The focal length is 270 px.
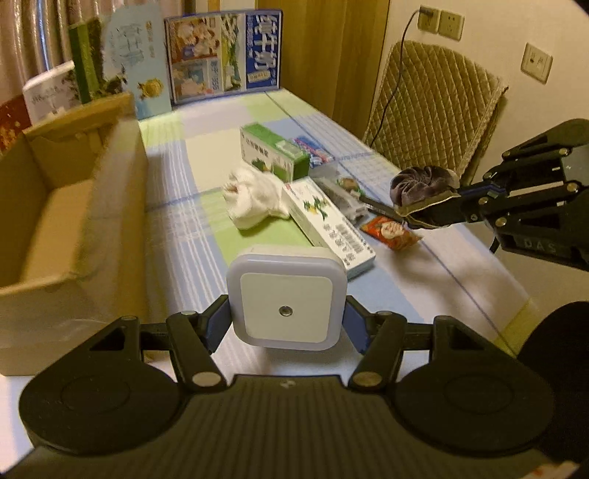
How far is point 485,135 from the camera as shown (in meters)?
0.607

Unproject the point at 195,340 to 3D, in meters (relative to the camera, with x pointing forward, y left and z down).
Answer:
(0.079, 0.029, 0.034)

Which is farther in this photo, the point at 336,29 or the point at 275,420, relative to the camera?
the point at 336,29

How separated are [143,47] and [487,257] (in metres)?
0.710

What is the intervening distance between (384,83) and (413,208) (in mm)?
829

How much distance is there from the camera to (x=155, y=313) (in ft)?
0.767

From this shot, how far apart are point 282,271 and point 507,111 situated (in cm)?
82.3

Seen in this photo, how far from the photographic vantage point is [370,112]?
3.325 feet

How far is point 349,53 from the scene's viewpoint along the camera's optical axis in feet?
2.554

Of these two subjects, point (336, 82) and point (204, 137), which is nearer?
point (204, 137)

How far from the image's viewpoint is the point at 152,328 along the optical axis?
9.1cm

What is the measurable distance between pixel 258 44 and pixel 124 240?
1.885 feet

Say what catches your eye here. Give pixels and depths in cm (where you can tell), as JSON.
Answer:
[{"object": "open cardboard box", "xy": [73, 206], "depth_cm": 32.7}, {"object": "checked blue-green tablecloth", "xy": [176, 221], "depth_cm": 32.1}, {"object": "small blue packet", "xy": [313, 149]}, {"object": "orange snack packet", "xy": [390, 232], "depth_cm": 30.0}, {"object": "long white medicine box", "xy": [327, 224], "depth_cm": 28.2}, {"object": "blue picture box", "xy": [224, 56], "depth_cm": 53.9}]

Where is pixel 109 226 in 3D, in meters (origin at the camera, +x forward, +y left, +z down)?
(0.177, 0.135, -0.006)

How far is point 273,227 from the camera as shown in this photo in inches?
12.63

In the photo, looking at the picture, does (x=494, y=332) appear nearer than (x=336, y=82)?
Yes

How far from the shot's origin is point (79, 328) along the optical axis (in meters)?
0.131

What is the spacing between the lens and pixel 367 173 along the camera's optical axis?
41.4cm
